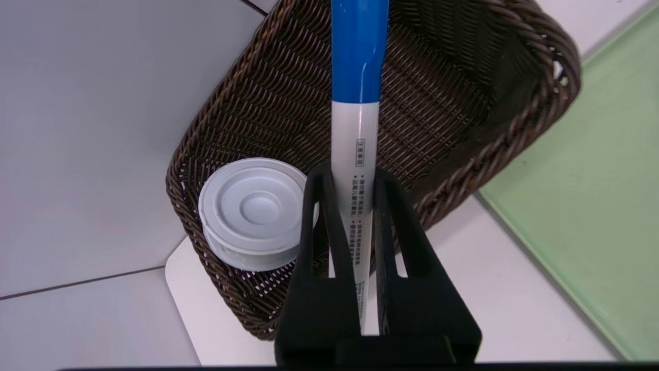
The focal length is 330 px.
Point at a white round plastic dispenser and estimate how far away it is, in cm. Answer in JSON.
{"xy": [253, 192], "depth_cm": 31.8}
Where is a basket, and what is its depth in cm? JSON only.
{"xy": [481, 70], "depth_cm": 25.1}
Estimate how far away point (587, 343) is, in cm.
23.4
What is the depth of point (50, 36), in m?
0.200
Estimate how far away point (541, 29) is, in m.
0.170
